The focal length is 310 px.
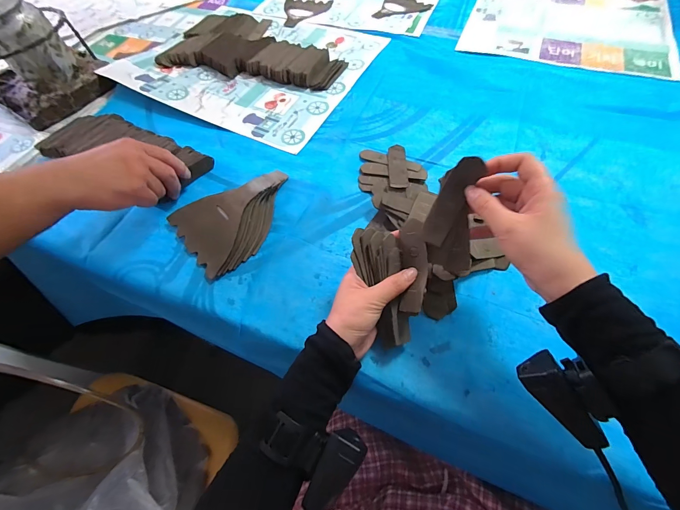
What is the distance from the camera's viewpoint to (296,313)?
1.202ft

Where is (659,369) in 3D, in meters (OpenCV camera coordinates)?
(0.213, 0.076, 0.207)

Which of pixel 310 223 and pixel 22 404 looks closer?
pixel 310 223

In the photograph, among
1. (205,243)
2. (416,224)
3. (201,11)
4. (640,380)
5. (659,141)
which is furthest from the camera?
(201,11)

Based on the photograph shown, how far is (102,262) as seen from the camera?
0.423m

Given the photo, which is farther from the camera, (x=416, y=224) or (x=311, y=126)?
(x=311, y=126)

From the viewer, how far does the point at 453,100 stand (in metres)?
0.539

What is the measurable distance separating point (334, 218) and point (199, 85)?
417mm

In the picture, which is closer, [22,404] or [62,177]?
[62,177]

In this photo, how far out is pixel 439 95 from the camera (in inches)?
21.58

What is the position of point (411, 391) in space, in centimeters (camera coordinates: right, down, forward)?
(7.2, 13.9, 31.7)

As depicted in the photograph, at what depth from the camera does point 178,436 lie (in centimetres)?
58.5

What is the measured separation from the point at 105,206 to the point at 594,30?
92.4 centimetres

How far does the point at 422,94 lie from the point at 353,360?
0.483 metres

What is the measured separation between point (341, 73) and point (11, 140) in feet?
1.945

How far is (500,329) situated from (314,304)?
0.691 ft

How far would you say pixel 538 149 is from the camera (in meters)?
0.466

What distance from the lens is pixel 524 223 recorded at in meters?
0.249

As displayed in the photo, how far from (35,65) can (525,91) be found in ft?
2.794

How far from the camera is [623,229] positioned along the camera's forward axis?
0.390 metres

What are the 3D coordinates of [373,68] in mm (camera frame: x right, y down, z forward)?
(64, -359, 598)

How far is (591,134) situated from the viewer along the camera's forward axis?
47.6 centimetres

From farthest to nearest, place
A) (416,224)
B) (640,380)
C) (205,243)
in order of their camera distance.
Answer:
(205,243)
(416,224)
(640,380)
